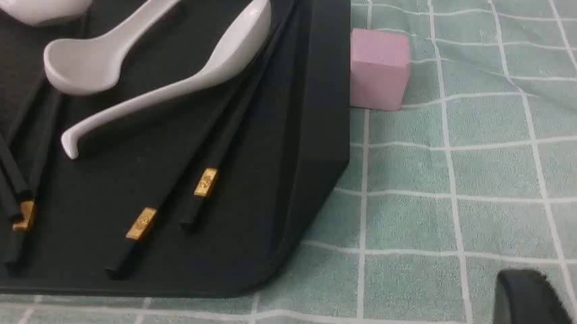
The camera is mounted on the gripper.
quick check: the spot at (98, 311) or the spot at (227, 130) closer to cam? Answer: The spot at (98, 311), I think.
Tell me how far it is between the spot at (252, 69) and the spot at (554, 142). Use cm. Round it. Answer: The distance is about 20cm.
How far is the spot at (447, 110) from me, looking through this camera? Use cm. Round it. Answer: Maybe 39cm.
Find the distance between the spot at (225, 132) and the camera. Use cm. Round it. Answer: Maybe 37cm.
